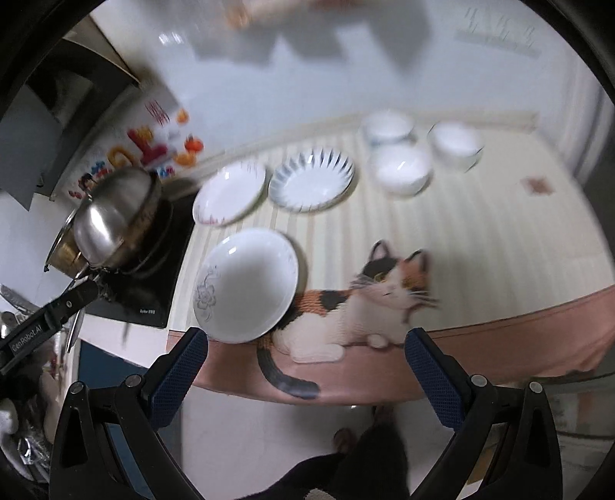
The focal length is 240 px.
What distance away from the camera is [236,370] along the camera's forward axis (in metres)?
0.343

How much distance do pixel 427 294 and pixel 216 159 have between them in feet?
2.058

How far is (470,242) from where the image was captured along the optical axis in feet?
1.025

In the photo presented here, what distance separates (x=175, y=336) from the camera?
412mm

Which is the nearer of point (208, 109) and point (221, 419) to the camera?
point (208, 109)

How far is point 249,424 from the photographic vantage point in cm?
100.5

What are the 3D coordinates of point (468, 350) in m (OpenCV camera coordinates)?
(0.218, 0.118, 0.248)

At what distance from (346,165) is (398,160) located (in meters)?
0.109

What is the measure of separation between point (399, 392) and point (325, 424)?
34.32 inches

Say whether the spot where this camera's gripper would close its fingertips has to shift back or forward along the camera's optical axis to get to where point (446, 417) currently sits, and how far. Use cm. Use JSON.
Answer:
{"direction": "back", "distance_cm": 6.6}

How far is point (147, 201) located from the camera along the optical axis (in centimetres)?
43.1

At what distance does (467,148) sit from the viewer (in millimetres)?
358

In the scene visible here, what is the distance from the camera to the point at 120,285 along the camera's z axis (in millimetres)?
571

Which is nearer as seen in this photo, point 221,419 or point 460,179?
point 460,179

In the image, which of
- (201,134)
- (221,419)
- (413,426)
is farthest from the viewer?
(221,419)

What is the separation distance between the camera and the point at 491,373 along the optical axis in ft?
0.721

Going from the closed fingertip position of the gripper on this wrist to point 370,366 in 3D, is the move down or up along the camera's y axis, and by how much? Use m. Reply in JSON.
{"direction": "down", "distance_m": 0.102}

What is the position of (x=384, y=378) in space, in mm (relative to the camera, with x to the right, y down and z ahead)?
(105, 152, 274)

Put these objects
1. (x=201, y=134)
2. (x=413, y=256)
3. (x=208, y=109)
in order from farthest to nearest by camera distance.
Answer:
(x=201, y=134), (x=208, y=109), (x=413, y=256)

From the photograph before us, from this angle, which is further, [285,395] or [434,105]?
[434,105]

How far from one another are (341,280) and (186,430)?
1.467m

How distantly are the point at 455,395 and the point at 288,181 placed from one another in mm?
502

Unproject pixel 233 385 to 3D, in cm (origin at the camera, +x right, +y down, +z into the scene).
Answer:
(-11.6, 19.7, 33.2)

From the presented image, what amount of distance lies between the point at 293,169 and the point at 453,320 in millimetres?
443

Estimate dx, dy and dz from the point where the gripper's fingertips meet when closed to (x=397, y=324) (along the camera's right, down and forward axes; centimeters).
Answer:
(12.5, 4.8, 17.3)

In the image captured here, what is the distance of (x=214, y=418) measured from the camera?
3.497 ft

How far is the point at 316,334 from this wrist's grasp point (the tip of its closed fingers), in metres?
0.216
